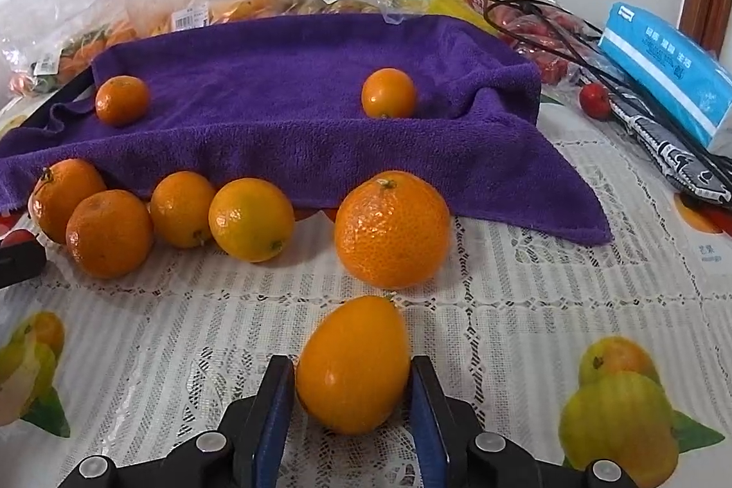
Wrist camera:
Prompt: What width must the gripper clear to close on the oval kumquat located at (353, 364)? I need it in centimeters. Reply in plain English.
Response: The real-world width of the oval kumquat located at (353, 364) is close to 3.1 cm.

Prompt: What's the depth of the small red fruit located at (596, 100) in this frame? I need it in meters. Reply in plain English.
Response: From the lens, the small red fruit located at (596, 100) is about 0.233 m away.

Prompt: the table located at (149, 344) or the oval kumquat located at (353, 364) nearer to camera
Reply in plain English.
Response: Of the table located at (149, 344) and the oval kumquat located at (353, 364), nearest the camera position is the oval kumquat.

